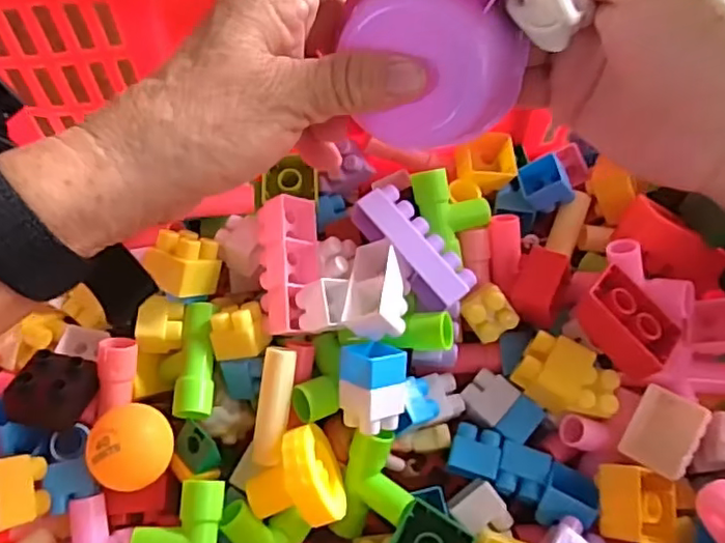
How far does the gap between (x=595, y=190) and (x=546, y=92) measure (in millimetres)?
133

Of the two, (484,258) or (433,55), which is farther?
(484,258)

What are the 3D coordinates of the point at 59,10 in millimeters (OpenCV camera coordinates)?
(-142, -122, 279)

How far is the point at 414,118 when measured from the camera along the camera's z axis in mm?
235

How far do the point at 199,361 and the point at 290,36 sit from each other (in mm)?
171

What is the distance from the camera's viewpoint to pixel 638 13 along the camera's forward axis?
0.647 ft

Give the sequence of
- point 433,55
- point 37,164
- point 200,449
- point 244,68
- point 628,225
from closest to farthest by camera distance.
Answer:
point 37,164
point 244,68
point 433,55
point 200,449
point 628,225

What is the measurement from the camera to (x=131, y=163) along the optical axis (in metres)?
0.187

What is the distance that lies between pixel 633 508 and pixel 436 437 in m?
0.092

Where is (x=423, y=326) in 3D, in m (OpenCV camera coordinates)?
(0.029, 0.026, 0.311)

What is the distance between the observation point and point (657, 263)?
1.145 ft

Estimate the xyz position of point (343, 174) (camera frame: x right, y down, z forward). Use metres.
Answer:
(-0.012, -0.058, 0.373)

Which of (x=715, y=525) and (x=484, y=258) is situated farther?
(x=484, y=258)

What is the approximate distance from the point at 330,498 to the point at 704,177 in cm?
20.0

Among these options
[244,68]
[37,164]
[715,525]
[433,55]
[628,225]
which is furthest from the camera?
[628,225]

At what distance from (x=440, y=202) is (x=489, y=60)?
0.126 metres

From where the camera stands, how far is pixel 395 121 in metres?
0.236

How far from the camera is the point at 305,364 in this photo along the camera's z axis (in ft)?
1.051

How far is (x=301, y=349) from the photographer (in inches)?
12.62

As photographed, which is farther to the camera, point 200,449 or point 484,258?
point 484,258

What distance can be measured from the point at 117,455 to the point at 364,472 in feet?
0.379

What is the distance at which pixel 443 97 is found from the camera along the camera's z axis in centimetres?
22.9

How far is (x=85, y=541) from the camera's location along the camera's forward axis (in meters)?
0.286
